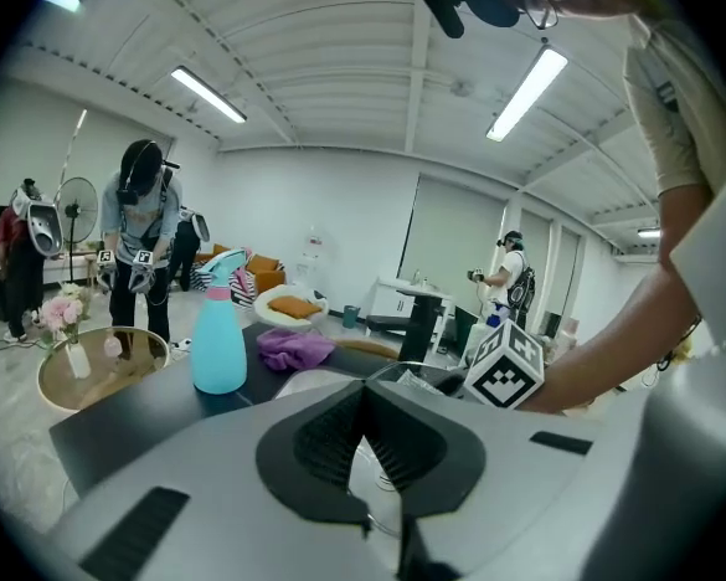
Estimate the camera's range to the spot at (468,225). About 9.0 feet
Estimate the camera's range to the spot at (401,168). About 8.7 feet
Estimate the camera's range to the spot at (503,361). About 0.6 feet
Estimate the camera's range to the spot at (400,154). About 8.1 feet
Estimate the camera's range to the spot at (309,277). About 8.7 feet
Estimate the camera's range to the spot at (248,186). About 9.6 feet
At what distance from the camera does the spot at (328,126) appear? About 7.5 feet
